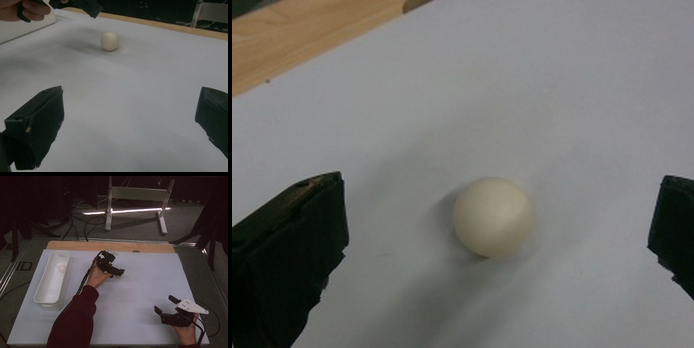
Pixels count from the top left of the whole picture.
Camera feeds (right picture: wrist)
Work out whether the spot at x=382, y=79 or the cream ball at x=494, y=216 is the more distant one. the spot at x=382, y=79
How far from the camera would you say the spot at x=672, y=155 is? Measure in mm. 210 mm
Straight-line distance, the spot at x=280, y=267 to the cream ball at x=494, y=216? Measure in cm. 9.7 cm
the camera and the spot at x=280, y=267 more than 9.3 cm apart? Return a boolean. false
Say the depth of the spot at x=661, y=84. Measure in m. 0.239 m
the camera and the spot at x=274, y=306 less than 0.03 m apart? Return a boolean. false
